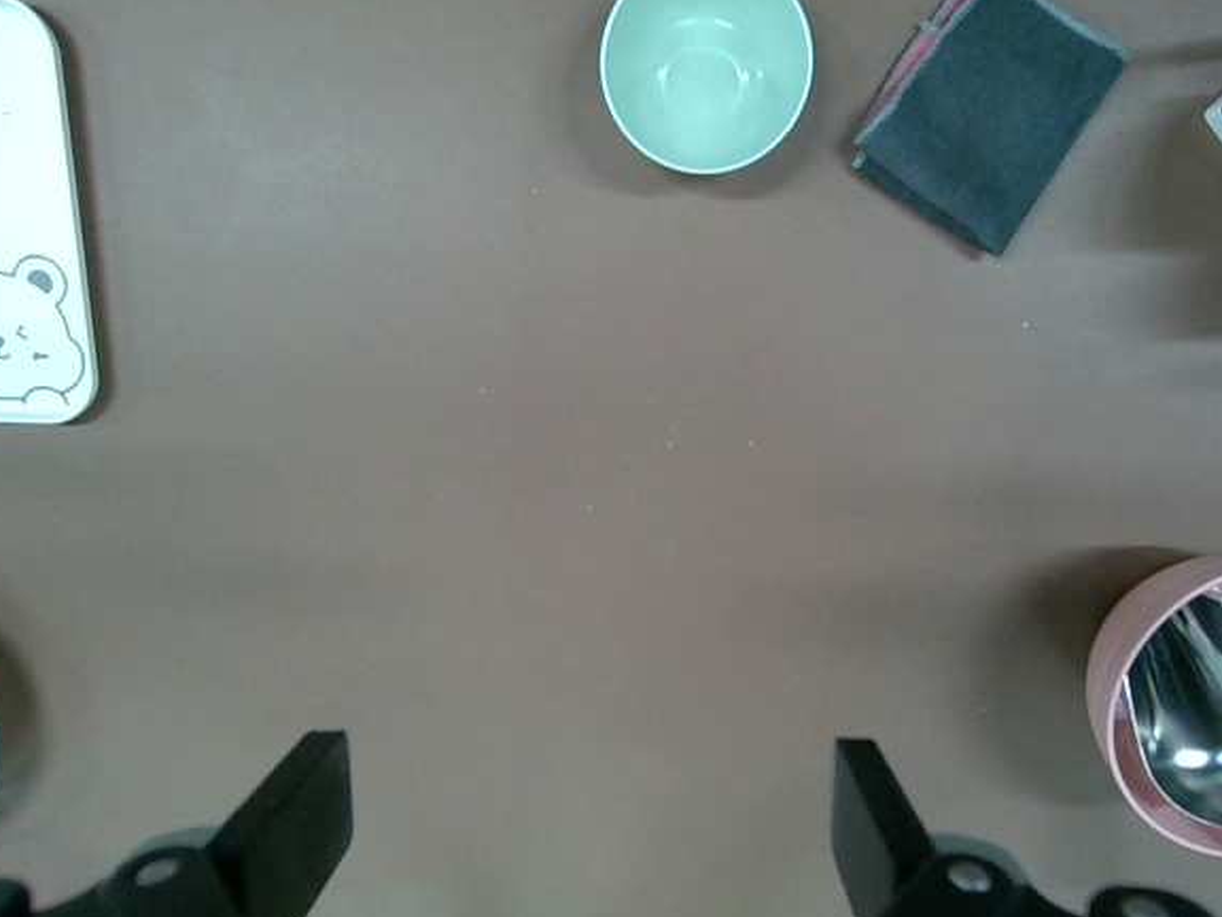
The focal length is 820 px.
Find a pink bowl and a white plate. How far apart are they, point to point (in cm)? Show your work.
Pink bowl: pixel (1116, 633), depth ≈ 51.4 cm
White plate: pixel (32, 342), depth ≈ 54.7 cm
Offset in the image plane ≈ 73.5 cm
Depth offset = 54.7 - 51.4 = 3.3 cm
Distance = √(offset in the image plane² + depth offset²) = √(73.5² + 3.3²) = 73.6 cm
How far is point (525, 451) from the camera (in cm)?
55.6
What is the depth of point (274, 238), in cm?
53.2
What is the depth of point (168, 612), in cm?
58.6
